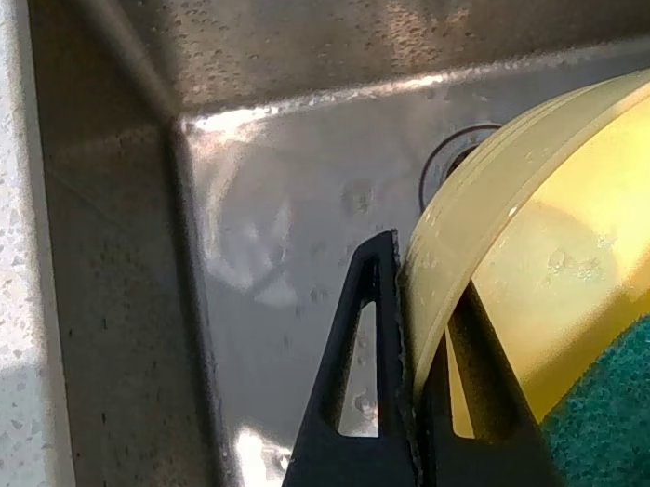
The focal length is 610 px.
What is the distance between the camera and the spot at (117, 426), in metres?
0.258
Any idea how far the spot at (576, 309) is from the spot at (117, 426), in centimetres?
19.6
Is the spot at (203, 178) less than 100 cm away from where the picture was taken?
yes
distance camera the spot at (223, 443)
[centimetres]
39.8
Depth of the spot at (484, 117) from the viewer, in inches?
18.3
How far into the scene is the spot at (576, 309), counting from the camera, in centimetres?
15.5
